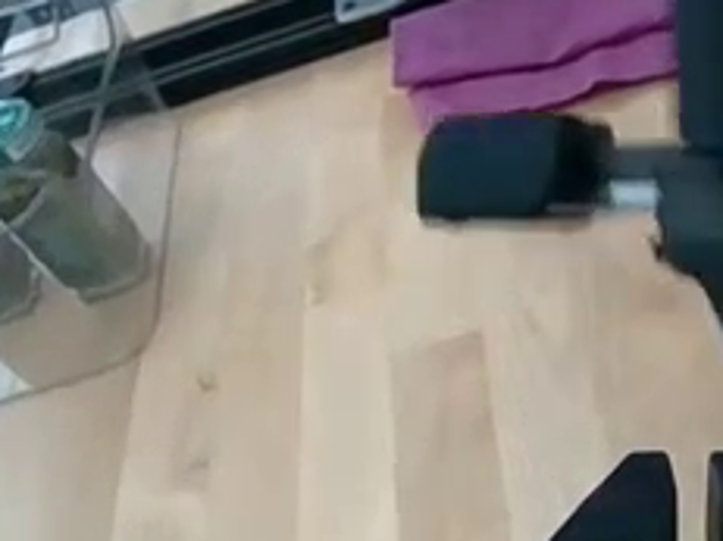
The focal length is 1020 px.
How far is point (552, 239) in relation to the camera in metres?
0.517

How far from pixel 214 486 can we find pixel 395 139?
0.796 feet

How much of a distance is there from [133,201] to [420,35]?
21.1cm

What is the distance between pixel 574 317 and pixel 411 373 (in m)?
0.083

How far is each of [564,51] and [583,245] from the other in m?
0.157

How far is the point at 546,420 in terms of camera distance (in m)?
0.440

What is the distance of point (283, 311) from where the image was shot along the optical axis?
56.2 centimetres

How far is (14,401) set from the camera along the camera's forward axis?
1.969 feet

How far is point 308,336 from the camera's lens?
1.773 ft

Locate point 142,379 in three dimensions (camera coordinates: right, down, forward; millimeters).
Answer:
(-111, 59, 569)

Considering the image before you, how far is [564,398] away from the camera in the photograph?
1.458ft

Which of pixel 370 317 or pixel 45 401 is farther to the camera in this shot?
pixel 45 401

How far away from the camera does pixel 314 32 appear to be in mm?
719

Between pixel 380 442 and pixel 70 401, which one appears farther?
pixel 70 401

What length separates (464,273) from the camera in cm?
52.7

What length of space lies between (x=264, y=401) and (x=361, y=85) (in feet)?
0.826

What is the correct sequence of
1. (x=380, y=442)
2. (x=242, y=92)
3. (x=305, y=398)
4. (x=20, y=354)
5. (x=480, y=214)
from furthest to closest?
1. (x=242, y=92)
2. (x=20, y=354)
3. (x=305, y=398)
4. (x=380, y=442)
5. (x=480, y=214)

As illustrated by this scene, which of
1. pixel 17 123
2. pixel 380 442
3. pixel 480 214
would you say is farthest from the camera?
pixel 17 123

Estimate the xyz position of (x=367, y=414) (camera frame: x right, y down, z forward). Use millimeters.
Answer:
(4, 68, 488)

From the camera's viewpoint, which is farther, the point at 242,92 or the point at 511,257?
the point at 242,92

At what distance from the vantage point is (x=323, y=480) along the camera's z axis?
0.471 m

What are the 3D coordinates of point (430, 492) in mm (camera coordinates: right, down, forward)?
(30, 97, 441)

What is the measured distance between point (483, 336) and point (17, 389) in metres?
0.271
